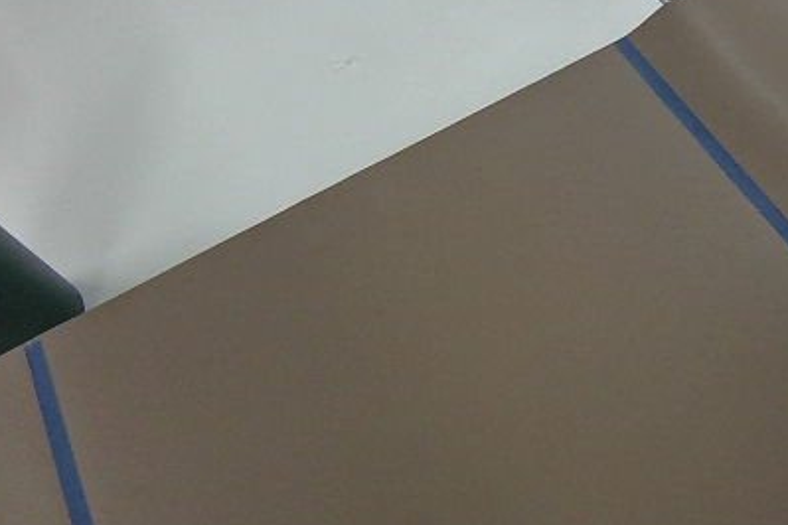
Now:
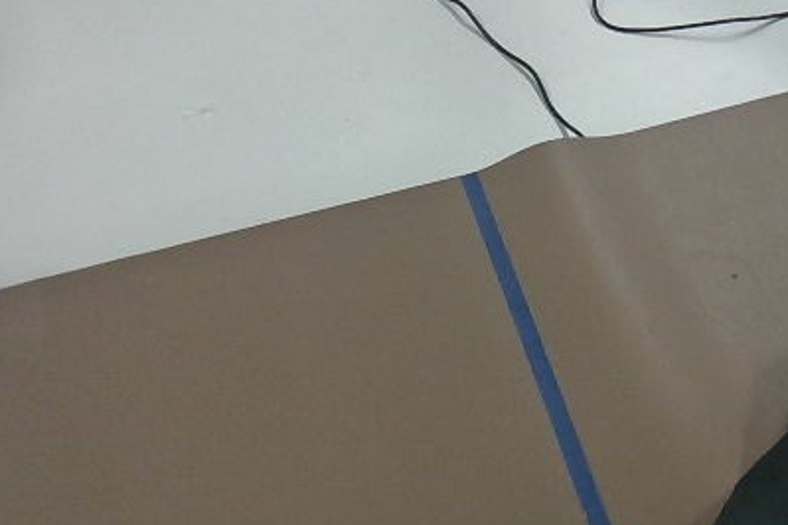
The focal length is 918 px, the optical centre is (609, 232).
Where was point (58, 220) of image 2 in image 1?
[263, 174]
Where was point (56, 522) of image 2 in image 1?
[391, 368]
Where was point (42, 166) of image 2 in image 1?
[232, 136]
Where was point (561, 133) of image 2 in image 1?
[666, 5]
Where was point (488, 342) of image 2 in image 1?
[686, 161]
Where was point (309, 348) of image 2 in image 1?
[541, 199]
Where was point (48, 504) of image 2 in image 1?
[379, 357]
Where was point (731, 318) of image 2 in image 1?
out of view
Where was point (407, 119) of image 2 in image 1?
[528, 25]
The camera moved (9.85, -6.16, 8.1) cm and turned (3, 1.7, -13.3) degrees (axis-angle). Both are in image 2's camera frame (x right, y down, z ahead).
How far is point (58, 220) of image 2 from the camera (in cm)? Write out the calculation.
Same point in image 1: (263, 174)
Lens distortion: small
With the camera's turn undone = (263, 174) rotated by (-3, -1.7, 13.3) degrees = (251, 140)
Shift in x = 251 − 58 = 193 px
Pixels from centre = 251 − 609 = -358 px
Depth = (focal length × move right − pixels from centre × move ahead) / shift = (918 × 9.85 − (-358) × 8.1) / 193 = (9042.3 − (-2899.8)) / 193 = 11942.1 / 193 = 61.9 cm
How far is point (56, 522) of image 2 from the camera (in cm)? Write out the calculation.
Same point in image 1: (391, 368)
Lens distortion: small
With the camera's turn undone = (391, 368) rotated by (-3, -1.7, 13.3) degrees = (329, 360)
Shift in x = 329 − 56 = 273 px
Pixels from centre = 329 − 609 = -280 px
Depth = (focal length × move right − pixels from centre × move ahead) / shift = (918 × 9.85 − (-280) × 8.1) / 273 = (9042.3 − (-2268)) / 273 = 11310.3 / 273 = 41.4 cm
